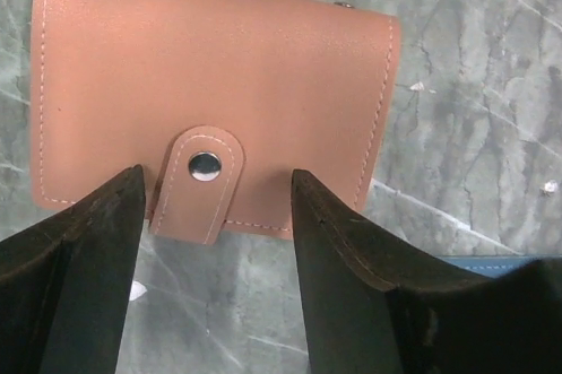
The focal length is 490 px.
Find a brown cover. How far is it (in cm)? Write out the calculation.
Location: (190, 66)
Edges: (31, 81), (380, 143)
Span in the image = √((380 - 31)² + (143 - 81)²) = 354 px
Real span ≈ 10.5 cm
Depth = focal length · real span / span in the image = 490 · 10.5 / 354 = 14.5 cm
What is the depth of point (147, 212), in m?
0.156
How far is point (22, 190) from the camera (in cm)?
16.7
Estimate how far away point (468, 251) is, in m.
0.188
